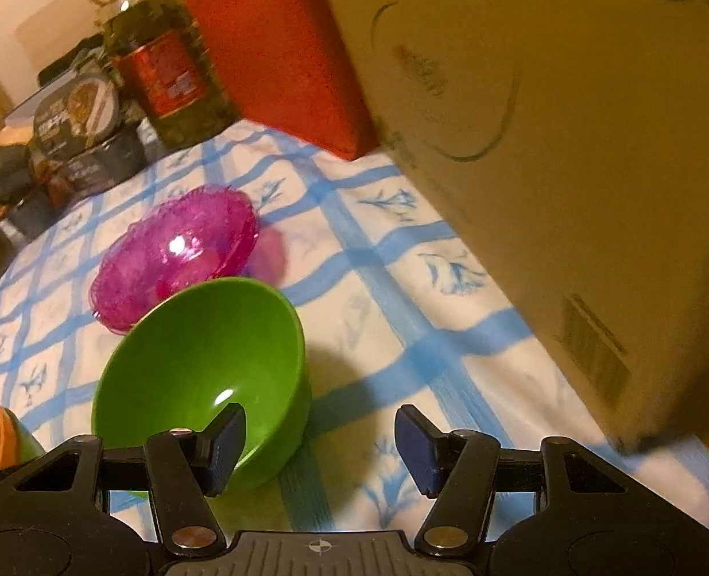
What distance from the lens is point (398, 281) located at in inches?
13.16

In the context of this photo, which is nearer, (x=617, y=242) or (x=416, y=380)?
(x=617, y=242)

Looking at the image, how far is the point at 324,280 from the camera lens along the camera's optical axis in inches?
14.10

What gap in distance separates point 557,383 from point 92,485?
0.258 metres

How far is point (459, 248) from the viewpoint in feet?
1.131

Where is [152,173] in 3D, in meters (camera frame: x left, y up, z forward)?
(0.330, 0.195, 0.640)

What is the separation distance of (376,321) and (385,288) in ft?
0.095

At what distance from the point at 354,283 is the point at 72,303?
37.1cm

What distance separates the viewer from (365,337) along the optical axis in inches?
12.14

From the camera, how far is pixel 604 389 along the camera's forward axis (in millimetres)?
197

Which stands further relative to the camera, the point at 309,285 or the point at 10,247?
the point at 10,247

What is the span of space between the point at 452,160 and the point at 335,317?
145 mm

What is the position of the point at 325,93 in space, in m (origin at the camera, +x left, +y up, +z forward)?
(0.028, 0.212, 0.434)

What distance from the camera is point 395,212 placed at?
0.395 m

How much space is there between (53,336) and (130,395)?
0.269 m

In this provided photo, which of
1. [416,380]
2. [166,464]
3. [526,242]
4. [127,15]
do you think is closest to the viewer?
[166,464]

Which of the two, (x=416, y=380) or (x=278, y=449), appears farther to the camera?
(x=416, y=380)

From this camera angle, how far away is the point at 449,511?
0.064 metres

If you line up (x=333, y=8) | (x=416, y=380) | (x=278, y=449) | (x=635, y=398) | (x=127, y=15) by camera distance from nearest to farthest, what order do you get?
(x=635, y=398) < (x=278, y=449) < (x=416, y=380) < (x=333, y=8) < (x=127, y=15)

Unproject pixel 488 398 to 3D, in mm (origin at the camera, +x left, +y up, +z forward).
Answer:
(-83, -66, 248)

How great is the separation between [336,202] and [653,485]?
0.364 m

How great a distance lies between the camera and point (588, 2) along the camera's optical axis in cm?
9.1

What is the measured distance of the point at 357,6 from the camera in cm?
27.9
